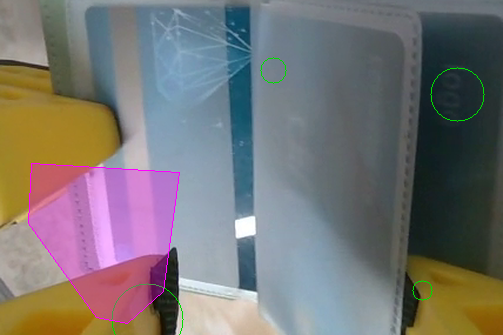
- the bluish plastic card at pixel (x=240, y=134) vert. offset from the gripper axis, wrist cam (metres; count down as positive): -0.01
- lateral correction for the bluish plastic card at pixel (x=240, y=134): left
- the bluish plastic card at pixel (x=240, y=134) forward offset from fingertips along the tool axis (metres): 0.04
